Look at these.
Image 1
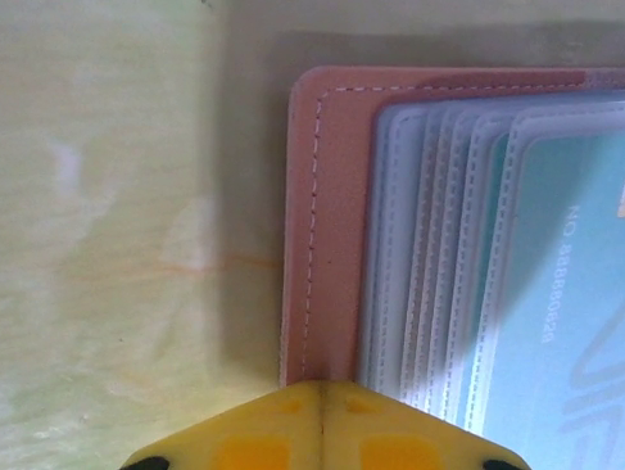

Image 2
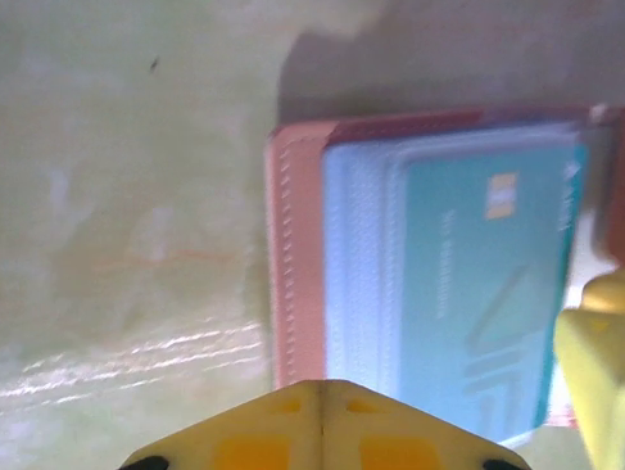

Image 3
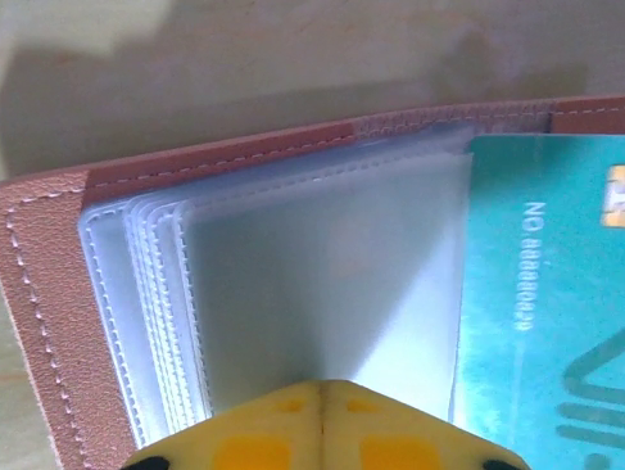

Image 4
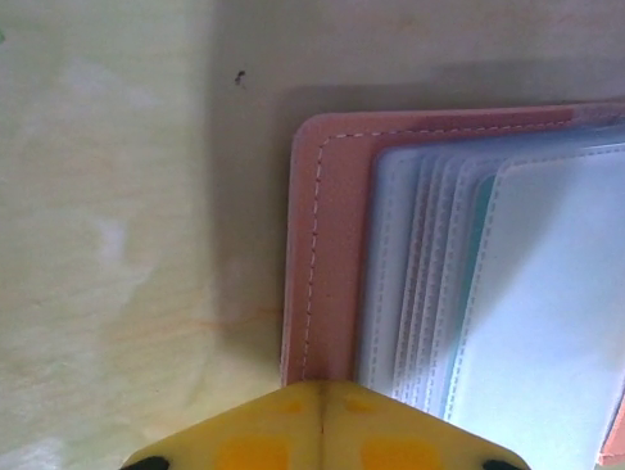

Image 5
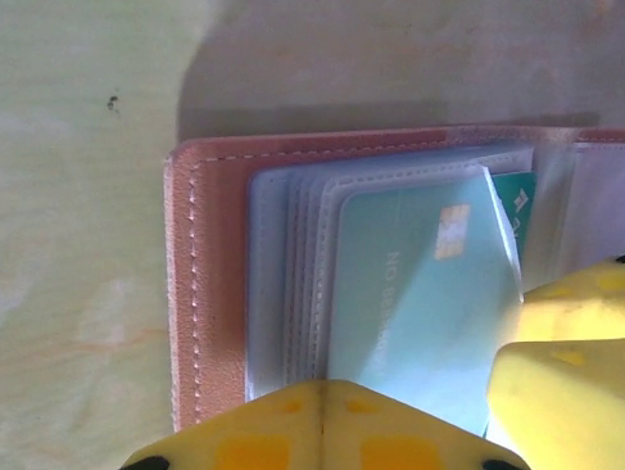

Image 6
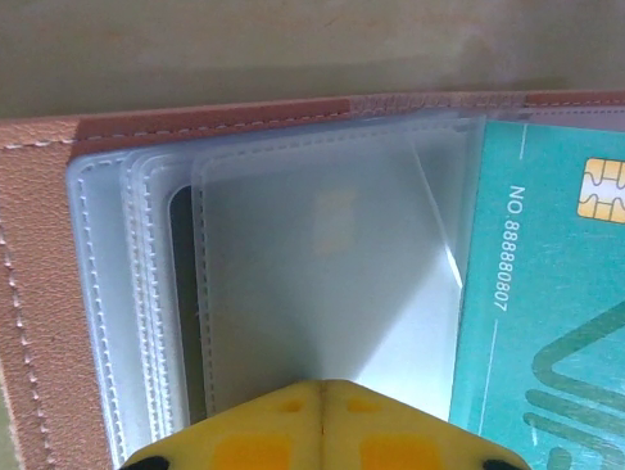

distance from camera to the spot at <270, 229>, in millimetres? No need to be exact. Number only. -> 77
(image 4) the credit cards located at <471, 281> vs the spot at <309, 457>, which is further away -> credit cards located at <471, 281>
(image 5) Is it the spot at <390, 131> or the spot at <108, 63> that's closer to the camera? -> spot at <108, 63>
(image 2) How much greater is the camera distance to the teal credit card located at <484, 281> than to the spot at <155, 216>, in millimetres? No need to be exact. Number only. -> 25
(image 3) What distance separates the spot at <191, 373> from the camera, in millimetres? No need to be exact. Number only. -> 82
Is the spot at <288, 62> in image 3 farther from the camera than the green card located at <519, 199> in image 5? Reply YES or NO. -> NO.
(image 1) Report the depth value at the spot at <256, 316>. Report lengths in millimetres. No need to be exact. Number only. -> 85
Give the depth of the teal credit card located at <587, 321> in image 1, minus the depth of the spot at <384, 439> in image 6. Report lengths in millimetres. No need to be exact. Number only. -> 26
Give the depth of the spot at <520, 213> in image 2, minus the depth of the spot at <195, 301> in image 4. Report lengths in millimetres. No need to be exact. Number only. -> 45
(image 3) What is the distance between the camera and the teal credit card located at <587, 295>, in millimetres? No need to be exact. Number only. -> 90
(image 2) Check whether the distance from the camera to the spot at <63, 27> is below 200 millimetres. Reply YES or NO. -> YES.
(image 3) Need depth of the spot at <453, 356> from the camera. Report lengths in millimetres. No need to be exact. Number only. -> 106
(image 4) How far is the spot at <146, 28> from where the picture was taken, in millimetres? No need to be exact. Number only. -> 61
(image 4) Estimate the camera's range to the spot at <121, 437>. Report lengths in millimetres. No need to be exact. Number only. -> 82
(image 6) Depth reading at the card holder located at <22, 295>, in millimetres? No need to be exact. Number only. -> 68
